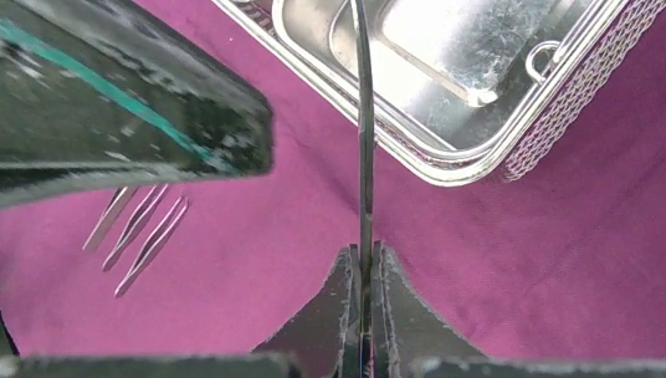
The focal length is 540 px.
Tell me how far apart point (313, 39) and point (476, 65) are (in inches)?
3.88

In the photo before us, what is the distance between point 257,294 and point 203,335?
0.053 meters

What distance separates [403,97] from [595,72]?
107 millimetres

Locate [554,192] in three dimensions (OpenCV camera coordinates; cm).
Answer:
(10.6, 0.2, 24.8)

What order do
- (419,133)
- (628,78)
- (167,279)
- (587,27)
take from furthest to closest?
(167,279) → (419,133) → (628,78) → (587,27)

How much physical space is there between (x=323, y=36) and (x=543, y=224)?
169 millimetres

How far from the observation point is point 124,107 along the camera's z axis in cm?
7.5

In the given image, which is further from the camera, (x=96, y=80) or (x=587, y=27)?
(x=587, y=27)

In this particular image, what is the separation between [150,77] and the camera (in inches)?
2.81

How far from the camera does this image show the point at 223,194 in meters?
0.367

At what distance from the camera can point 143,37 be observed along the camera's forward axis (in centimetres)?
7.0

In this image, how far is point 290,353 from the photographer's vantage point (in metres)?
0.077

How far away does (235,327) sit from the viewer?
0.344 metres

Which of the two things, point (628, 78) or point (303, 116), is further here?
point (303, 116)

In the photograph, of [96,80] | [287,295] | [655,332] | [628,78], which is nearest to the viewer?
[96,80]

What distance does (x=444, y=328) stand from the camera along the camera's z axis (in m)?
0.087

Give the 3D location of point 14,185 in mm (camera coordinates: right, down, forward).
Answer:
(-47, 0, 83)

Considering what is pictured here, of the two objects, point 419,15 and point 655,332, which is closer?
point 655,332

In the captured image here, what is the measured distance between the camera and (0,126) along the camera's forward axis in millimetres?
77

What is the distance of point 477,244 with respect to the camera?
26.5 centimetres

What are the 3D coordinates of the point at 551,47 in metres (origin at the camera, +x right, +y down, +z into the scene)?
(0.085, -0.055, 0.203)

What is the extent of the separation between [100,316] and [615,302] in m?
0.358

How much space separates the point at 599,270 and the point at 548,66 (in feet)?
0.320
